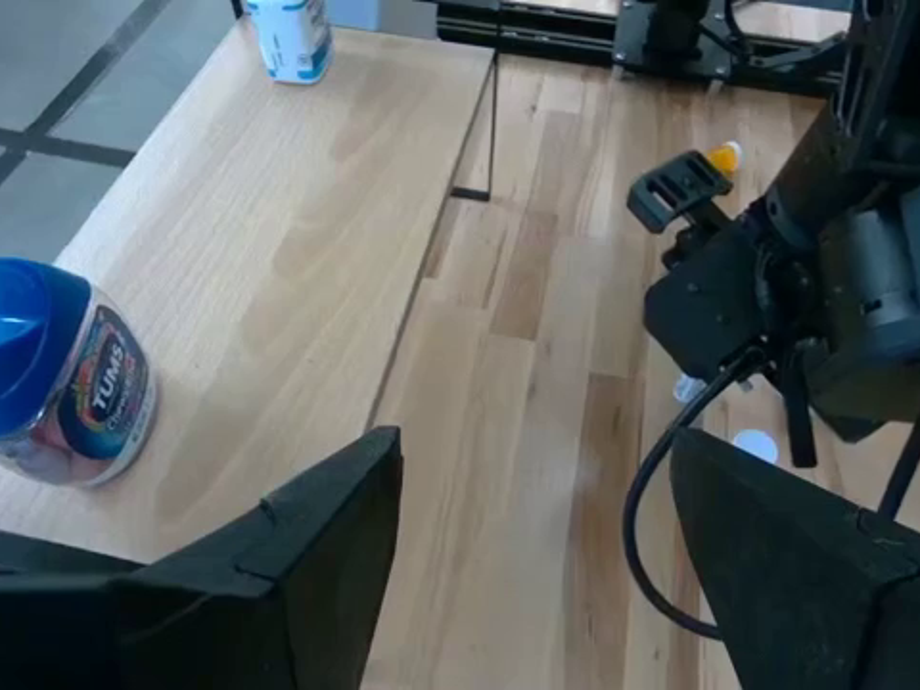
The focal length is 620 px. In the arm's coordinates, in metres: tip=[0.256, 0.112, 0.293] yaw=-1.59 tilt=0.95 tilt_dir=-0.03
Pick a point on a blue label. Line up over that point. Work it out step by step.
Blue label: pixel (102, 395)
Going straight down, the gripper lands at: (505, 677)
Error right in the image ≈ -0.160 m
Error up in the image ≈ 0.075 m
Image right, in the arm's axes = (cos(yaw), sin(yaw)) = (cos(-1.59), sin(-1.59)) = (-0.019, -1.000)
Image up, in the arm's axes = (-sin(yaw), cos(yaw)) = (1.000, -0.019)
Move = error right * image right + error up * image up = -0.160 * (-0.019, -1.000) + 0.075 * (1.000, -0.019) = (0.078, 0.159) m
Target = tip + move = (0.256, 0.112) + (0.078, 0.159) = (0.334, 0.271) m
Length of the move = sqrt(0.078^2 + 0.159^2) = 0.177 m
Already lined up (within 0.02 m)? 0.177 >= 0.02, so no
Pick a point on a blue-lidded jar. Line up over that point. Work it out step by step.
Blue-lidded jar: pixel (35, 357)
Going straight down, the gripper lands at: (505, 677)
Error right in the image ≈ -0.165 m
Error up in the image ≈ 0.070 m
Image right, in the arm's axes = (cos(yaw), sin(yaw)) = (cos(-1.59), sin(-1.59)) = (-0.019, -1.000)
Image up, in the arm's axes = (-sin(yaw), cos(yaw)) = (1.000, -0.019)
Move = error right * image right + error up * image up = -0.165 * (-0.019, -1.000) + 0.070 * (1.000, -0.019) = (0.073, 0.164) m
Target = tip + move = (0.256, 0.112) + (0.073, 0.164) = (0.329, 0.276) m
Length of the move = sqrt(0.073^2 + 0.164^2) = 0.180 m
Already lined up (within 0.02 m)? 0.180 >= 0.02, so no
